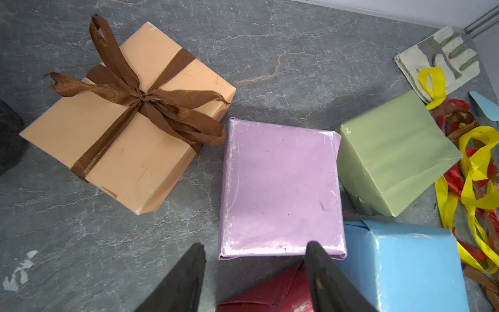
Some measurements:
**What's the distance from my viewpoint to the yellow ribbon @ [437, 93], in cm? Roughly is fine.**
About 38cm.

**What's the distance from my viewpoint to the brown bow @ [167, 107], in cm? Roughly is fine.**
About 19cm.

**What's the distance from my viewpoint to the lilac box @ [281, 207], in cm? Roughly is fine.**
About 18cm.

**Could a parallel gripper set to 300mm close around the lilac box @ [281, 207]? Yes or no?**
yes

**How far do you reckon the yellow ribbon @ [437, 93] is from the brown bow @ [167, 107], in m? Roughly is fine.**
Roughly 0.54m in a straight line.

